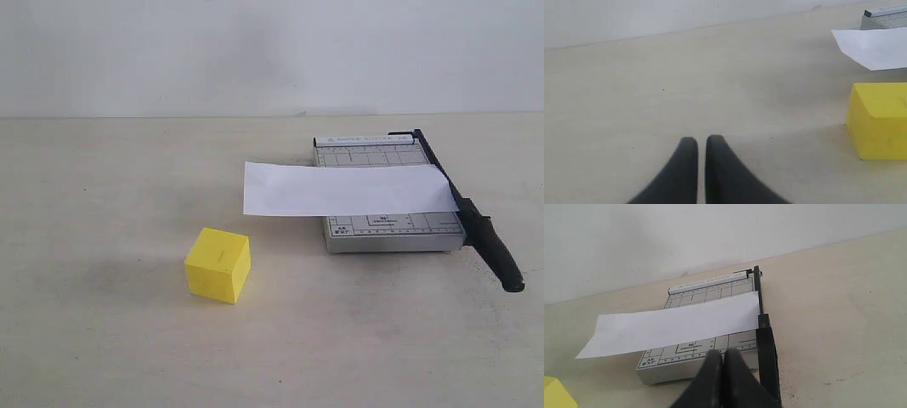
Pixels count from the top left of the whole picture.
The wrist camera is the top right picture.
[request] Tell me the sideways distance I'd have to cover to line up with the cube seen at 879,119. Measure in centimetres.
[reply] With respect to the gripper tips, the lateral displacement of the cube seen at 879,119 is 17 centimetres to the right.
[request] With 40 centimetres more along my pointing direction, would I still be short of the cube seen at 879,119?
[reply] no
